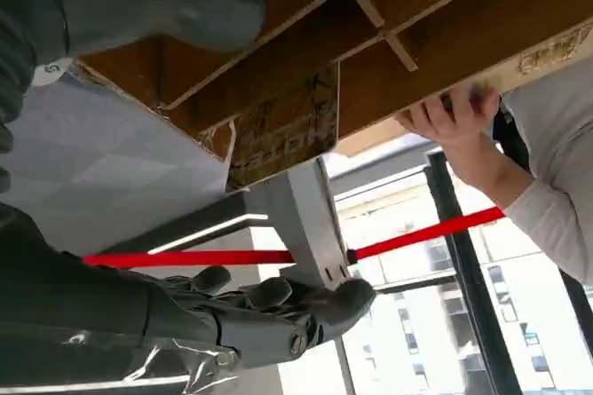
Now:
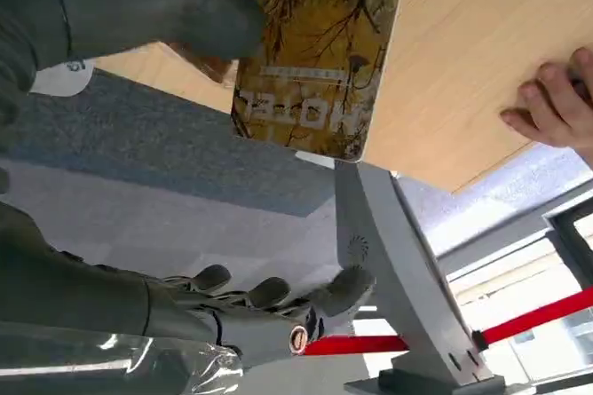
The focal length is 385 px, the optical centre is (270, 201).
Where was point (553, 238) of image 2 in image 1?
[428, 173]
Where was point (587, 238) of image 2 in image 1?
[452, 175]
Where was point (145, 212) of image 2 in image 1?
[47, 106]
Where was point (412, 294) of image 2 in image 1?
[304, 217]
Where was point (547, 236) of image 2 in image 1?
[424, 171]
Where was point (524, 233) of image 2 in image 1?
[408, 166]
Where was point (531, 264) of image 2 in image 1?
[408, 190]
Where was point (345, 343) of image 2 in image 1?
[243, 255]
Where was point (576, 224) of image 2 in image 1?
[448, 163]
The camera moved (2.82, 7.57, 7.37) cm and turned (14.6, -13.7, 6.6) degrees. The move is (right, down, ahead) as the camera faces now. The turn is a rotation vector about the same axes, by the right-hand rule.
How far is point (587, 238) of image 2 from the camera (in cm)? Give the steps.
Match in image 1: (452, 175)
Lens distortion: small
With the camera's turn undone = (452, 175) rotated by (-14.6, 13.7, -6.6) degrees = (585, 247)
Disparity in y = 247 - 238 = 9 px, too small to triangulate
Estimated depth: about 298.5 cm
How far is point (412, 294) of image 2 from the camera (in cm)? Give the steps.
Match in image 1: (304, 217)
Lens distortion: small
With the camera's turn undone = (304, 217) rotated by (-14.6, 13.7, -6.6) degrees = (413, 312)
Disparity in y = 312 - 294 = 18 px
Pixels from centre = 312 - 201 = 111 px
Depth = (focal length * move down - pixels from centre * move ahead) / disparity = (385 * 7.57 - 111 * 7.37) / 18 = (2914.45 - 818.07) / 18 = 2096.38 / 18 = 116.5 cm
